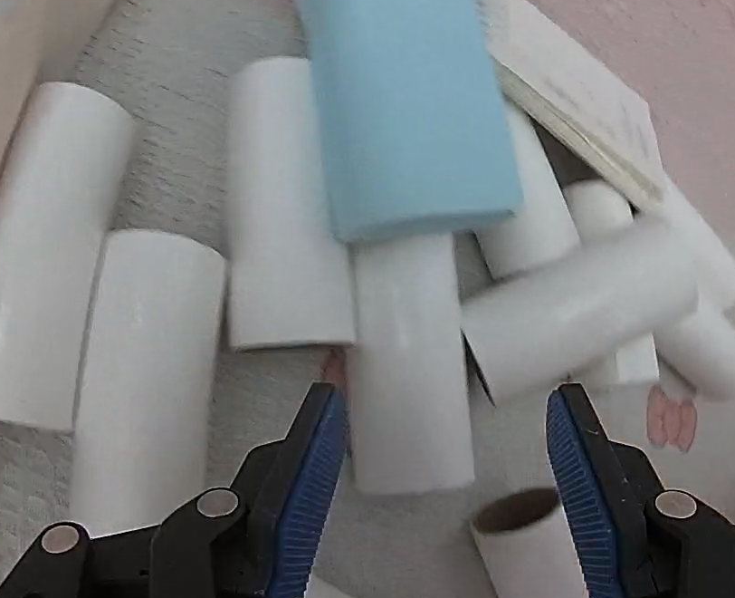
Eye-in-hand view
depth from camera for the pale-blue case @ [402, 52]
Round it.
6 inches, roughly.
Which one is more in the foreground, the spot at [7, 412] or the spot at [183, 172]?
The spot at [7, 412] is the nearer one.
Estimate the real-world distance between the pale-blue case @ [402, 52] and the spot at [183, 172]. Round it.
Around 4 inches, point to point.
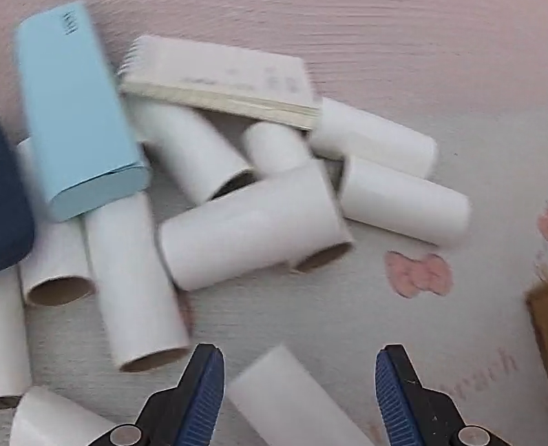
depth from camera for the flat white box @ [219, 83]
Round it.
11 inches, roughly.
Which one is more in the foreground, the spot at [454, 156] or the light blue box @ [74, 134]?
The light blue box @ [74, 134] is the nearer one.
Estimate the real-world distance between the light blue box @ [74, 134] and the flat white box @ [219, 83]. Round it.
Around 4 inches, point to point.
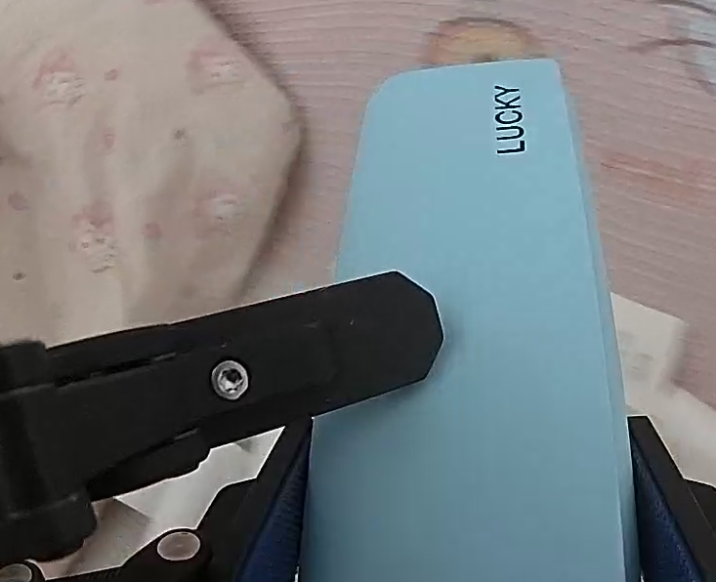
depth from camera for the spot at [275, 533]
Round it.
4 inches, roughly.
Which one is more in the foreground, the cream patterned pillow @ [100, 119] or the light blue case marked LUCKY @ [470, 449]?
The light blue case marked LUCKY is the nearer one.
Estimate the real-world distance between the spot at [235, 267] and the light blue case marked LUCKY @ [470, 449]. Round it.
Around 13 inches, point to point.
